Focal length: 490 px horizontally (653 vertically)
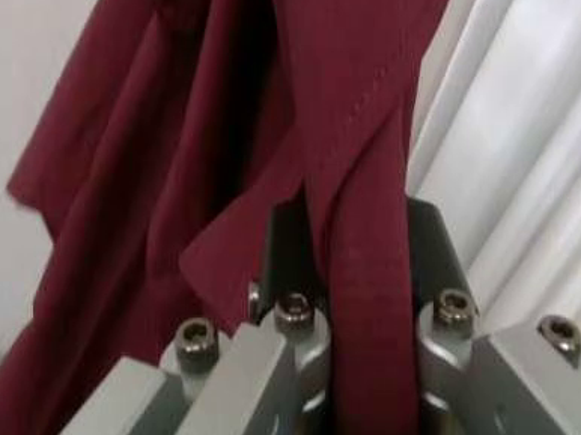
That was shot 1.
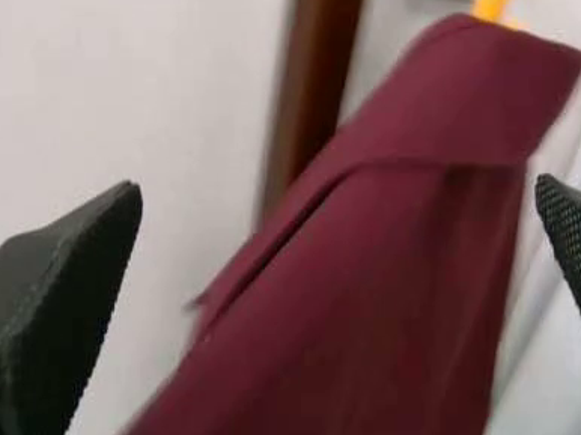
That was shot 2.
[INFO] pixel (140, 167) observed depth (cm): 45.6
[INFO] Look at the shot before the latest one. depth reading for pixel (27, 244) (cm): 54.8
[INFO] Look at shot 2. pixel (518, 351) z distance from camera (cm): 79.7
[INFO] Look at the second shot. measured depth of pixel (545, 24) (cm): 59.7
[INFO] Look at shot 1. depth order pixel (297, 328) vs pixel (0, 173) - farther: pixel (0, 173)
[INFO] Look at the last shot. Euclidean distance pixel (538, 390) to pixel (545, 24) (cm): 40.6
